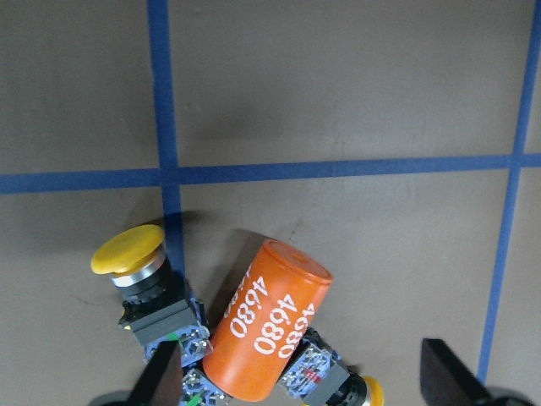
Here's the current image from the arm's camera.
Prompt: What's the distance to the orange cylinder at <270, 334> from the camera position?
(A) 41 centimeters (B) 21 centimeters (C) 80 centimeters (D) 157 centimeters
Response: B

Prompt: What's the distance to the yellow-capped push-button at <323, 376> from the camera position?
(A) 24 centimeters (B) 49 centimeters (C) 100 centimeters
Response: A

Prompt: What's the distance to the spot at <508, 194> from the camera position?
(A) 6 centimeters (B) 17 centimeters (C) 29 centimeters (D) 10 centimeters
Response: C

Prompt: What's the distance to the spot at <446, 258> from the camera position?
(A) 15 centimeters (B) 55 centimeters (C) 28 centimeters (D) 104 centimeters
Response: C

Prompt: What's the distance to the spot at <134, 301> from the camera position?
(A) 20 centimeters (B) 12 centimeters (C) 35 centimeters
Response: A

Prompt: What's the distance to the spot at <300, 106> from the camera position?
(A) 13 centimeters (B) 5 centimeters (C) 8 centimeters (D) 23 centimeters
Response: D

